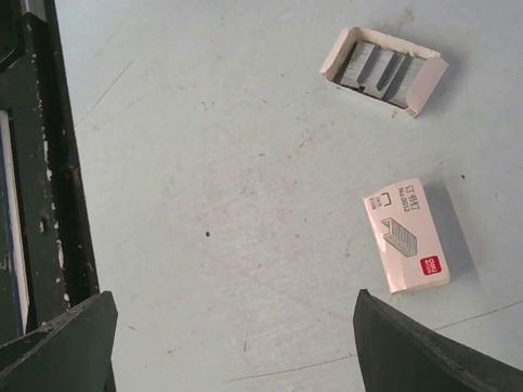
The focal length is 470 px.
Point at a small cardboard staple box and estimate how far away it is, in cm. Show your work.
Location: (356, 35)
Opposite edges: (332, 49), (434, 88)
Size in the image = √((434 - 332)² + (88 - 49)²) = 109 px
Physical size ≈ 6.2 cm
Depth = focal length × physical size / size in the image = 470 × 6.2 / 109 = 26.7 cm
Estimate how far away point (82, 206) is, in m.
0.402
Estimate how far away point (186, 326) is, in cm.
31.8
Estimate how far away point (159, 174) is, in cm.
34.5
